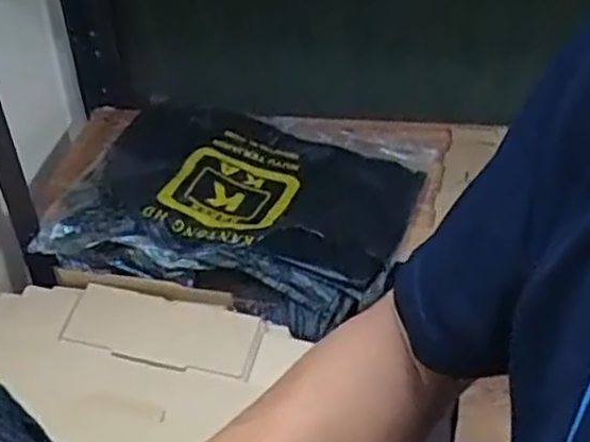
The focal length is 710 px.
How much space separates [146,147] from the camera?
0.92 metres

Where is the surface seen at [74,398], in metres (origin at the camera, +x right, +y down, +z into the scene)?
(-0.211, 0.171, 0.679)

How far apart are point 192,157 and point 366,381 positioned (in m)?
0.60

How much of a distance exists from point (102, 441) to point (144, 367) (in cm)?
9.3

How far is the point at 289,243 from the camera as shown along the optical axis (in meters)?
0.80

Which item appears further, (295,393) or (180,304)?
(180,304)

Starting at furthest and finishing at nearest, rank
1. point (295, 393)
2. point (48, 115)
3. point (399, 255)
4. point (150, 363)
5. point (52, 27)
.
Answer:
point (48, 115) > point (52, 27) > point (399, 255) > point (150, 363) > point (295, 393)

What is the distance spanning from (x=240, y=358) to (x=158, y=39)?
25.47 inches

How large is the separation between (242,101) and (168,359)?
426 millimetres

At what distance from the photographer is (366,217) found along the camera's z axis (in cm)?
83.8

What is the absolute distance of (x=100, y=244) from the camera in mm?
807

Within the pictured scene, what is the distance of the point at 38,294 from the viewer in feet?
2.63

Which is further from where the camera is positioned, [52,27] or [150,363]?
[52,27]

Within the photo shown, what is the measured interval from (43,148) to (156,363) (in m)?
0.58

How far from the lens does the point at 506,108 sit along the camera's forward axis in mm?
1106

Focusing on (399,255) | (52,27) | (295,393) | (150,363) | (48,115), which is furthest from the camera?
(48,115)

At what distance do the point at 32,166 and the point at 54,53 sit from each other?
9.80 inches

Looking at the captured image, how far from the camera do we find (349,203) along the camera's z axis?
33.69 inches

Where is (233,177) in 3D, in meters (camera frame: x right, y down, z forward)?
(-0.079, -0.055, 0.906)

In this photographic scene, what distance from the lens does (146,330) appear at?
75.7 cm

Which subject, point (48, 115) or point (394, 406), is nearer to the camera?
point (394, 406)

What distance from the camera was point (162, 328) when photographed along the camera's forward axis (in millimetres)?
756

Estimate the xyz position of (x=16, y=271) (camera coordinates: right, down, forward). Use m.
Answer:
(-0.368, 0.067, 0.933)
